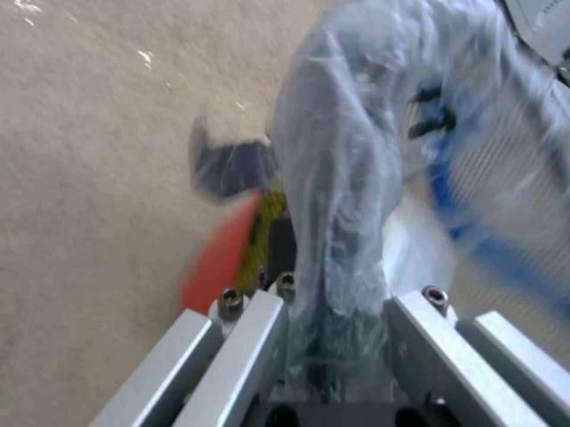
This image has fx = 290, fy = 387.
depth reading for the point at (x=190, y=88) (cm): 51.7
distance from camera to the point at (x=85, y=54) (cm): 44.3
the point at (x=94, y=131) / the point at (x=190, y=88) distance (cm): 16.6
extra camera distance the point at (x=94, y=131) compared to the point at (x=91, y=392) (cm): 8.9
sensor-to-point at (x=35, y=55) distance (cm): 40.8
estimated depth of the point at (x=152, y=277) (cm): 39.1
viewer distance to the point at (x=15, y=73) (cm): 38.9
